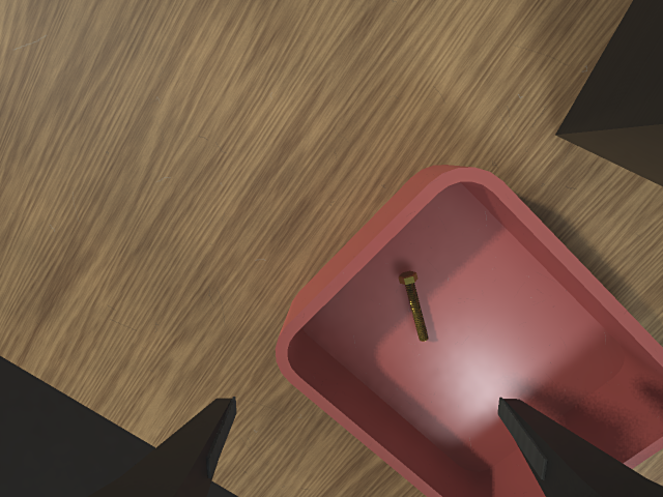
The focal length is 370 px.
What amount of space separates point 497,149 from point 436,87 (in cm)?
4.7

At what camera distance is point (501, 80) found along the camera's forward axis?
0.191 m

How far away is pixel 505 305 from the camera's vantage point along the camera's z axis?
0.714 feet

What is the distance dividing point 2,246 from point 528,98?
32.0cm

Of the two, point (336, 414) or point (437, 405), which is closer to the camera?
point (336, 414)

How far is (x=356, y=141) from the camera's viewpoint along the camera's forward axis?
0.661 feet

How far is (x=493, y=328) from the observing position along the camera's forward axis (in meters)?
0.222

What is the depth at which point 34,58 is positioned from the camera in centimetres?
19.9

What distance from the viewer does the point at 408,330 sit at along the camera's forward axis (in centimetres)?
22.5

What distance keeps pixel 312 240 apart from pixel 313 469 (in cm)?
16.6

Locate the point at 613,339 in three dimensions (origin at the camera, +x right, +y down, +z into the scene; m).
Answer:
(0.170, 0.055, 0.220)

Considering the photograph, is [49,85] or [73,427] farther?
[73,427]

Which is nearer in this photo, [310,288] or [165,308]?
[310,288]

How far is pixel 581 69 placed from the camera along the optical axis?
0.188m

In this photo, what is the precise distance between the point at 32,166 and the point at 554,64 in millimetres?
294

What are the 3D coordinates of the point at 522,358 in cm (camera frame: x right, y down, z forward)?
(11.8, 6.8, 22.6)

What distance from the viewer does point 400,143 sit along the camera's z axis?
20.1cm
